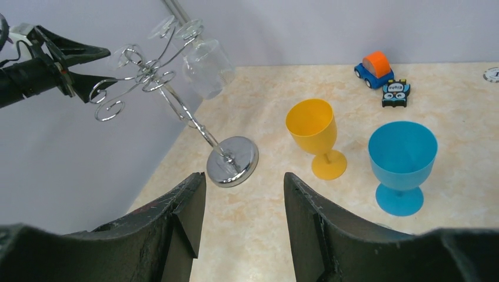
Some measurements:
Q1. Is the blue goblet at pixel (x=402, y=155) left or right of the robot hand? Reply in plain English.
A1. To reach the blue goblet at pixel (x=402, y=155), the hand has to go right.

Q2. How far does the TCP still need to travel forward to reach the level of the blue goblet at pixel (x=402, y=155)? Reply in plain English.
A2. Only counting the approach direction, the blue goblet at pixel (x=402, y=155) is forward of the fingertip plane by 153mm.

